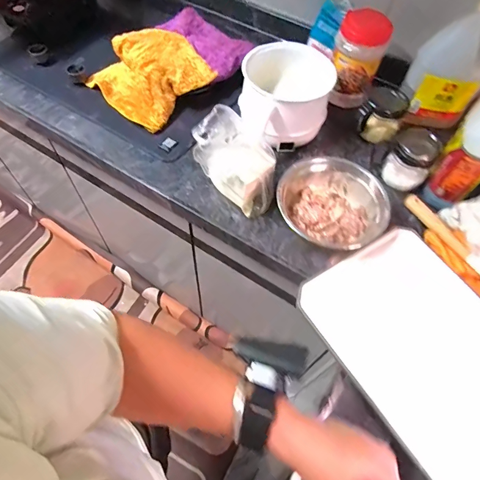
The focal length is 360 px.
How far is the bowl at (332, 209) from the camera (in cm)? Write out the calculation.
Edge pixels: (276, 201), (390, 201)
True span ≈ 19.4 cm
Span in pixels = 390 − 276 = 114 px
Depth = focal length × true span ÷ span in pixels = 360 × 19.4 ÷ 114 = 61.3 cm
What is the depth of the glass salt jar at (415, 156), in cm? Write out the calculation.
Edge pixels: (428, 130), (393, 189)
True span ≈ 12.3 cm
Span in pixels = √((428 − 393)² + (189 − 130)²) = 69 px
Depth = focal length × true span ÷ span in pixels = 360 × 12.3 ÷ 69 = 64.2 cm
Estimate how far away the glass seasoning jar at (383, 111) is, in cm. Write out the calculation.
Edge pixels: (393, 86), (369, 143)
True span ≈ 11.9 cm
Span in pixels = √((393 − 369)² + (143 − 86)²) = 62 px
Depth = focal length × true span ÷ span in pixels = 360 × 11.9 ÷ 62 = 69.1 cm
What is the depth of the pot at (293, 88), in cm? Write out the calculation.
Edge pixels: (278, 42), (278, 148)
True span ≈ 19.9 cm
Span in pixels = 148 − 42 = 106 px
Depth = focal length × true span ÷ span in pixels = 360 × 19.9 ÷ 106 = 67.6 cm
